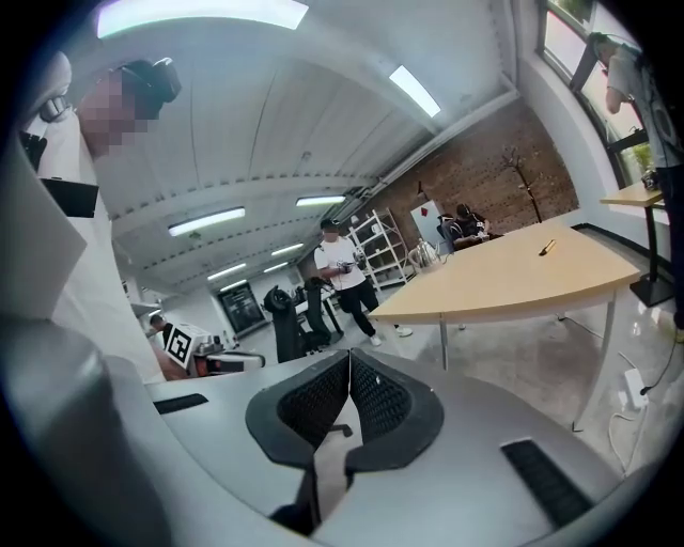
Compared with the surface at [373, 232], is the surface at [486, 220] closer to the camera?

Yep

Work out which of the surface at [444, 149] and the surface at [282, 270] is closer to the camera.

The surface at [444, 149]

Distance of the surface at [453, 211] from the lens?

8.1 feet

How far off is the surface at [339, 331] from whoever took this picture?

7.5 feet

